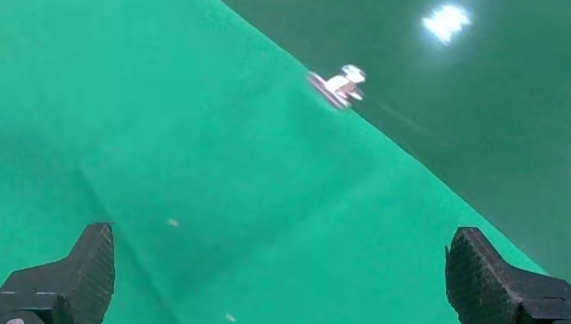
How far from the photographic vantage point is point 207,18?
0.843m

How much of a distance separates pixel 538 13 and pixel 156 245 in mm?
556

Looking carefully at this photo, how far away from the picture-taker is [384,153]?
617 millimetres

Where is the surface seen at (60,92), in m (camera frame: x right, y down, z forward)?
(-0.337, -0.103, 0.779)

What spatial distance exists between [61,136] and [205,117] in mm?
208

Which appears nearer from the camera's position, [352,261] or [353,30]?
[352,261]

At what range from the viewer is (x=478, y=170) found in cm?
58.7

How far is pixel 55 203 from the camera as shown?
0.657m

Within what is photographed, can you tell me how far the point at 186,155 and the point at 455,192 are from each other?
0.325m

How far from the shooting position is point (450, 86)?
661 mm

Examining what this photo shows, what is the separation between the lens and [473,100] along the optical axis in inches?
25.37

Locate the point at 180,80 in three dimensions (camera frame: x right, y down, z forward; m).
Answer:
(-0.152, -0.115, 0.761)

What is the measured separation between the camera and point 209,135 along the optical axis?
0.687 meters

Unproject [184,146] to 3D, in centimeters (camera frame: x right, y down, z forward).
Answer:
(-13.1, -2.0, 68.3)

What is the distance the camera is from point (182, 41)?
2.669 ft

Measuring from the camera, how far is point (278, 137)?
0.669 m

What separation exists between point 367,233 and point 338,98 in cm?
19.5

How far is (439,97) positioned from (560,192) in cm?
17.4

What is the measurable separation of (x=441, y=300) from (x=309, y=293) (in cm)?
12.7
